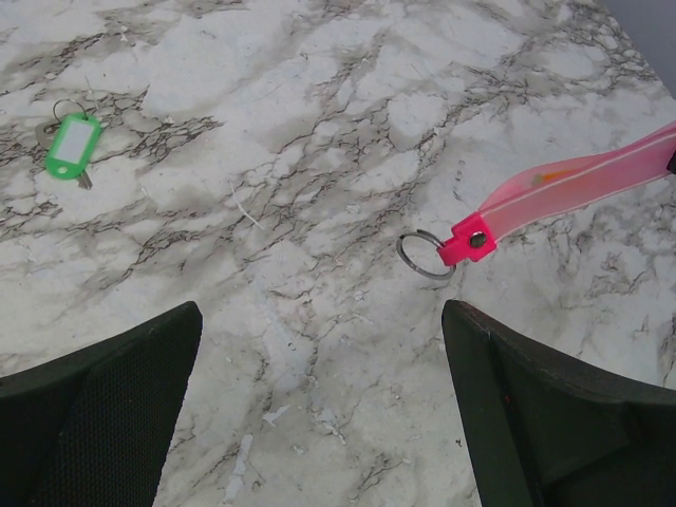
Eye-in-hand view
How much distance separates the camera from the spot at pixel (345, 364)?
27.9 cm

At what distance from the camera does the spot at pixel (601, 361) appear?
35.0 cm

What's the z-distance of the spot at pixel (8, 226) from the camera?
24.1 cm

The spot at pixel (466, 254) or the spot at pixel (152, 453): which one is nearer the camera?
the spot at pixel (152, 453)

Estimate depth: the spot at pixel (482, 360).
11.0 cm

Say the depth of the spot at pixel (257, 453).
24.4 cm

